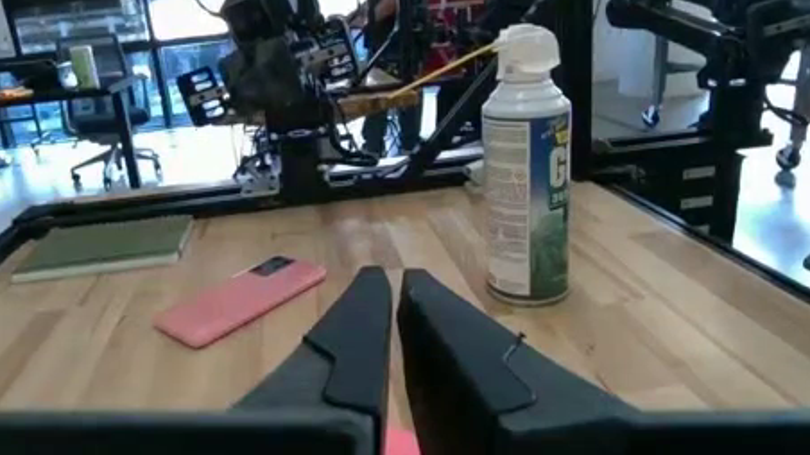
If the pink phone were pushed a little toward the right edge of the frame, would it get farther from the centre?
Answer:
no
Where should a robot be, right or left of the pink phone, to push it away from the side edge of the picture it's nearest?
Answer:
left
